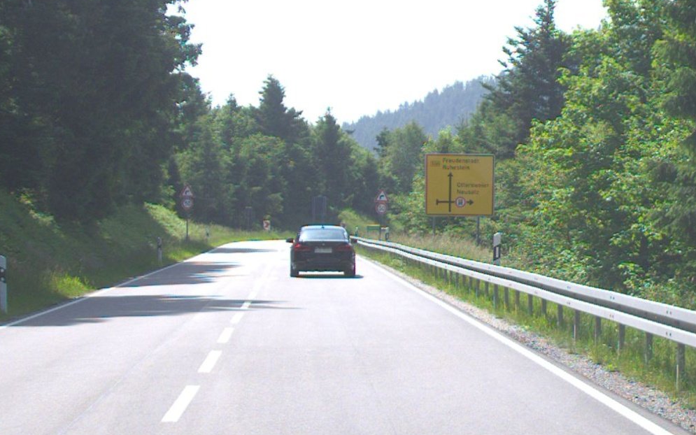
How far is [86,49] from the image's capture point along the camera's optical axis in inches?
2969

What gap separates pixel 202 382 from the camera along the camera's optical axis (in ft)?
74.5

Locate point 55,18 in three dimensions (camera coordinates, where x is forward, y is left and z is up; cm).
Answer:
(7484, 906, 614)

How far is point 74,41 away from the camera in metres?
74.9

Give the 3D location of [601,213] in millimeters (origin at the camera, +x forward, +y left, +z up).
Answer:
(69038, -7324, 108)

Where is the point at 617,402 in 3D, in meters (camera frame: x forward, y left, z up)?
(20.32, -2.29, -1.56)

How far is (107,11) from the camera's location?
80.0 metres

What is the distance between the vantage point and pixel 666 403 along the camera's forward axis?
2055cm

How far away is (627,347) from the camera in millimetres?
26629

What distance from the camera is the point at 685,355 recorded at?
78.1ft

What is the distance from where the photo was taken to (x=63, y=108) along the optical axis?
75.7 metres

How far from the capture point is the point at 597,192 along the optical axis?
64694mm
